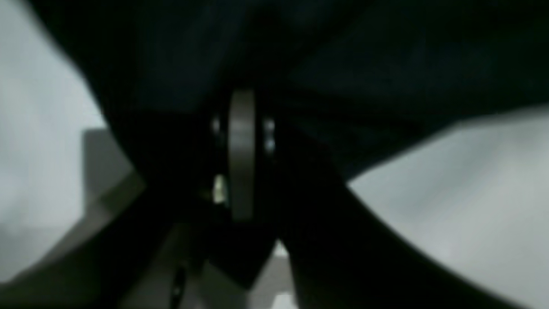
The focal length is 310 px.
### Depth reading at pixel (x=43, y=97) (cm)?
10.8

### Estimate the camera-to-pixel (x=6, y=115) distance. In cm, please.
10.6

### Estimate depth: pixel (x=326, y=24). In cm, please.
13.4

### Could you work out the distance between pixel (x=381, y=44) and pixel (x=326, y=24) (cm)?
2.8

